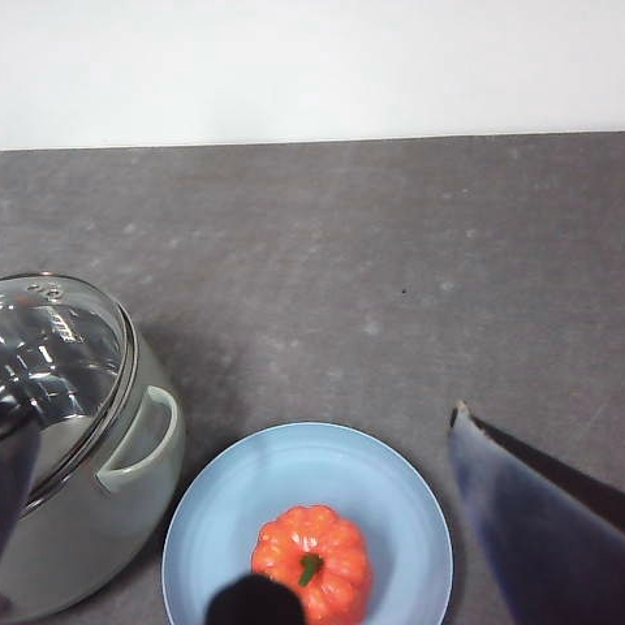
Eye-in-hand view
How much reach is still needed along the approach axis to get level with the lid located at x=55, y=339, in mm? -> About 351 mm
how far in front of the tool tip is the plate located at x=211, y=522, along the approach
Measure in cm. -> About 24.7 cm
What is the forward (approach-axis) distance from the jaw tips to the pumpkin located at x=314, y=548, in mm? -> About 177 mm
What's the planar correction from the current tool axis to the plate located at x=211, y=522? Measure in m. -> Left by 0.026 m and down by 0.244 m
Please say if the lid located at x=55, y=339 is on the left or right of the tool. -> Left
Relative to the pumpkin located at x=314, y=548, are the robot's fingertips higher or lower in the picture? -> Higher
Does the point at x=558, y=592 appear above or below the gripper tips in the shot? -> Below
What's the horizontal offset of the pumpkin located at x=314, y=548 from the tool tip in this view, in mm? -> Right by 44 mm
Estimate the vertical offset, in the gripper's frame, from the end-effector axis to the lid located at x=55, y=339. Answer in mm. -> Down by 135 mm
